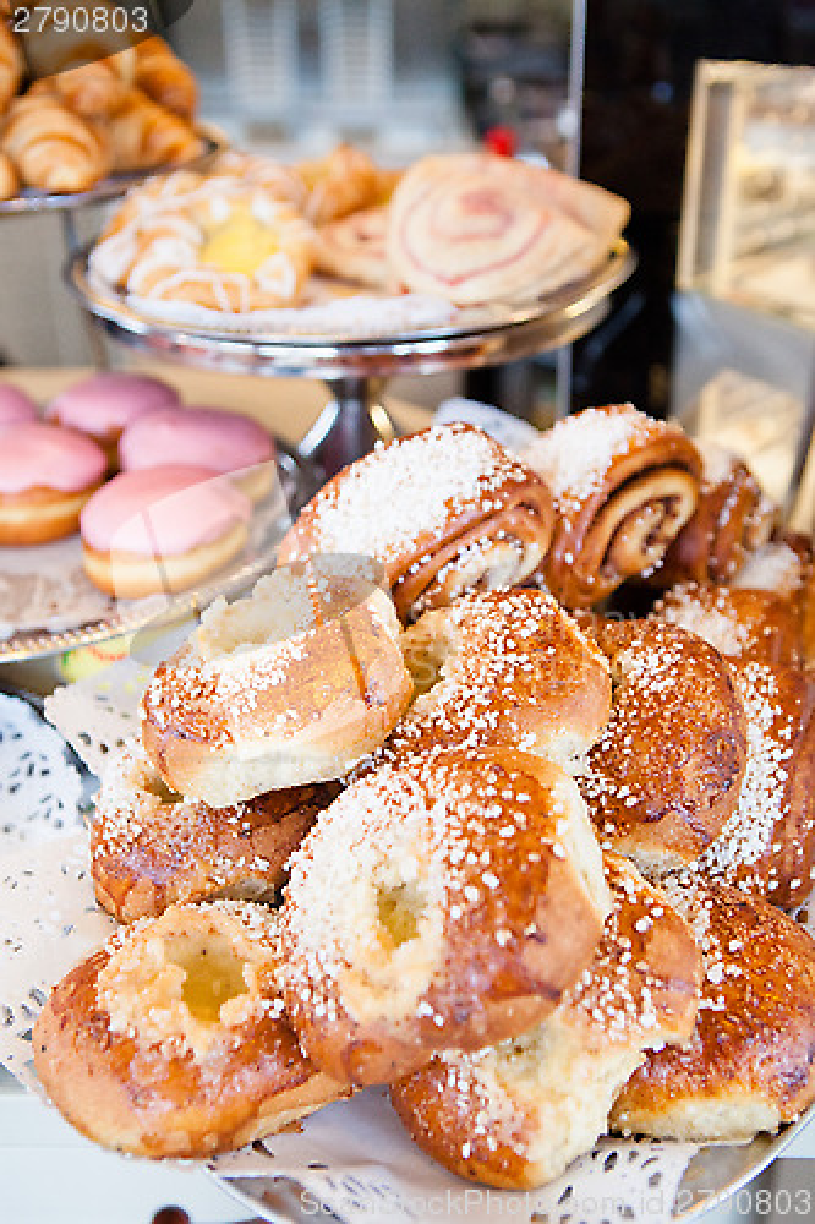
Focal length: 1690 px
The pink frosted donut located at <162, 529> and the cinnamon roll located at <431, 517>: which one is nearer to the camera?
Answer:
cinnamon roll
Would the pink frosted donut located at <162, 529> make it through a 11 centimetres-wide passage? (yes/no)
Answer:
Yes
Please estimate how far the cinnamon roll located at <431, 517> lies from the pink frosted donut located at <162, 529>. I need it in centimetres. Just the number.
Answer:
20.5
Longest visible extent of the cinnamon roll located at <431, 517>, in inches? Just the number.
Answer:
4.1
